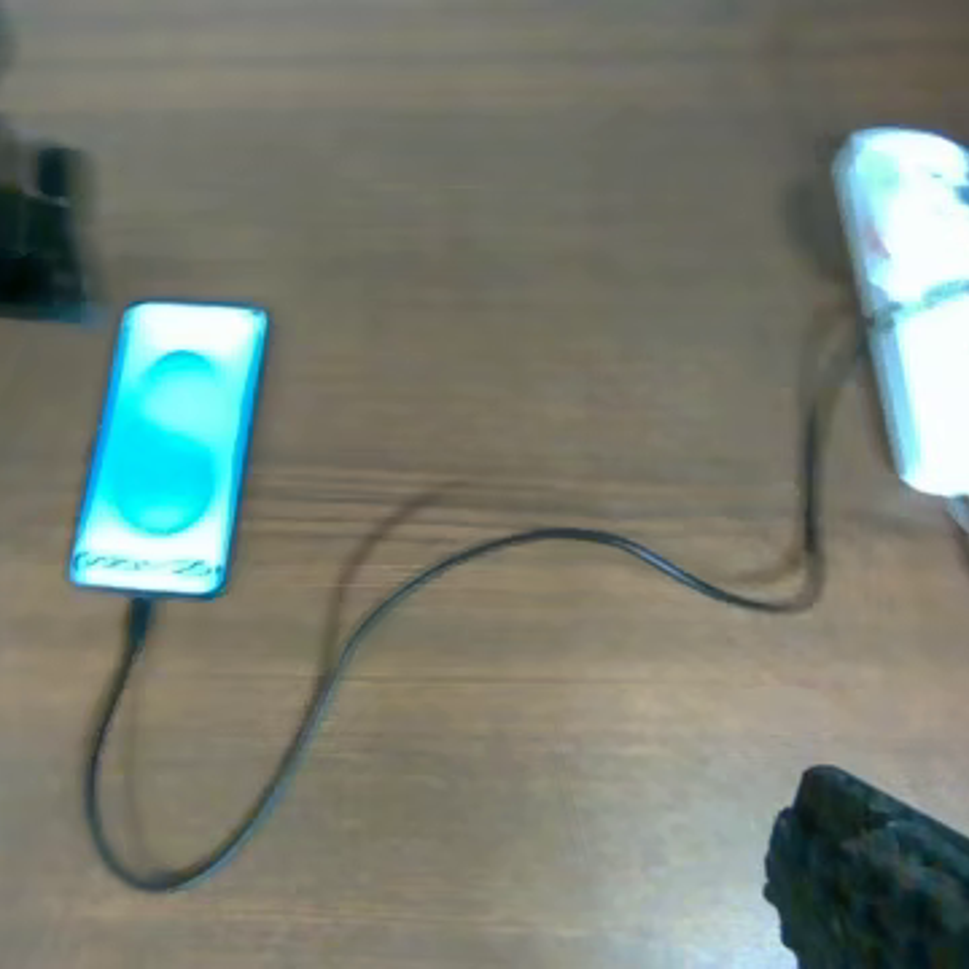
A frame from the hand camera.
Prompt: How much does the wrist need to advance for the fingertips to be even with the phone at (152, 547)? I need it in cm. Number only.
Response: 30.4

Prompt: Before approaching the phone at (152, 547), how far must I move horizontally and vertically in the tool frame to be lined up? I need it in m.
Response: left by 0.111 and down by 0.136

